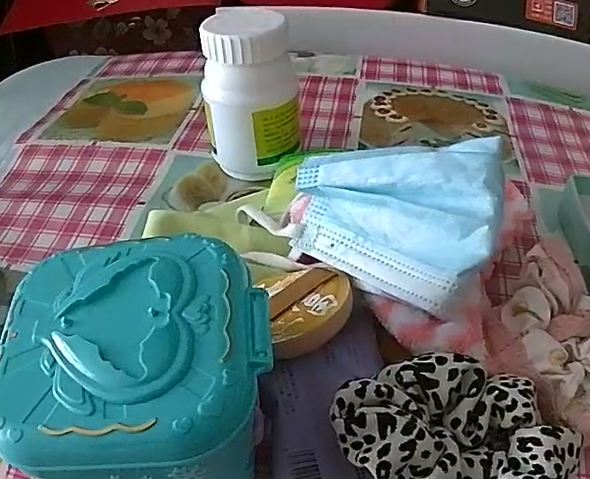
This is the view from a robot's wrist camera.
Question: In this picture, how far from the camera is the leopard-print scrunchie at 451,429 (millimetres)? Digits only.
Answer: 181

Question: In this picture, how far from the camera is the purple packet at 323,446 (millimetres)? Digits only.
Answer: 188

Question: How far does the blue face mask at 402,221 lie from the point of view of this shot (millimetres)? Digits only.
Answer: 210

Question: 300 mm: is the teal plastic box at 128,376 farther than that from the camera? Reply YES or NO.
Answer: NO

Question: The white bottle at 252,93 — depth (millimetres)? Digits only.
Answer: 304

